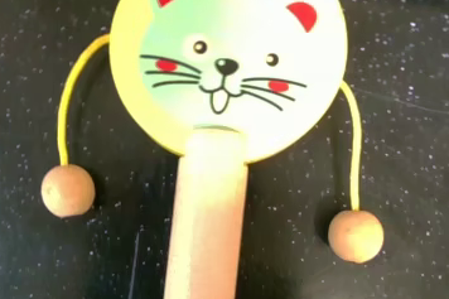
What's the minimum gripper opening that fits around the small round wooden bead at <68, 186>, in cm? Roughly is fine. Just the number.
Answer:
1
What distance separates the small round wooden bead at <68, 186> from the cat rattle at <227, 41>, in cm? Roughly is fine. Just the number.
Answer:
4
